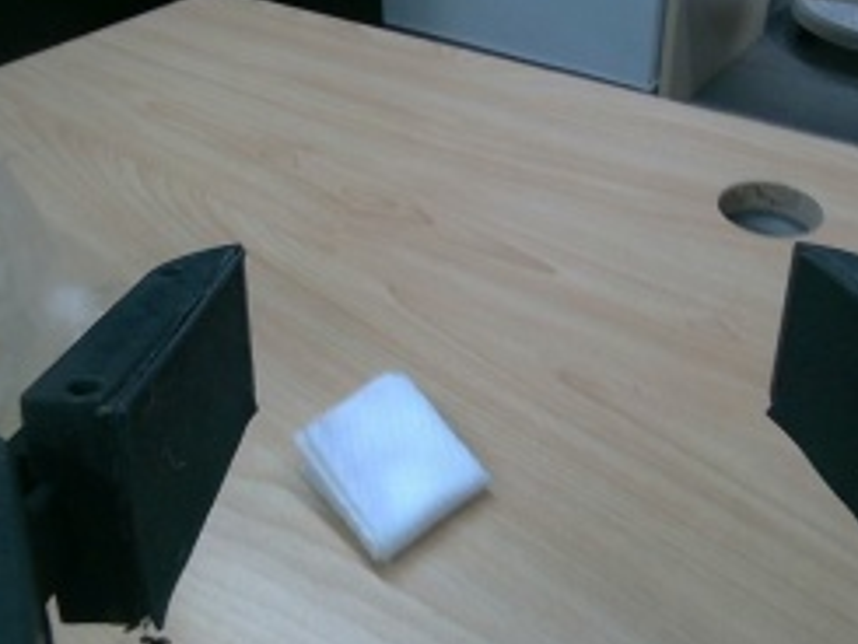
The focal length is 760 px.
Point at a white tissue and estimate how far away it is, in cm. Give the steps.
Position in the image: (397, 474)
Edges: (343, 403), (433, 524)
Size in the image = √((433 - 343)² + (524 - 403)²) = 151 px
Physical size ≈ 4.9 cm
Distance = focal length · physical size / size in the image = 760 · 4.9 / 151 = 24.7 cm
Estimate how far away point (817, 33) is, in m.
1.874
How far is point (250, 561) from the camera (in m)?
0.241
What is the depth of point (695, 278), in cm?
34.0
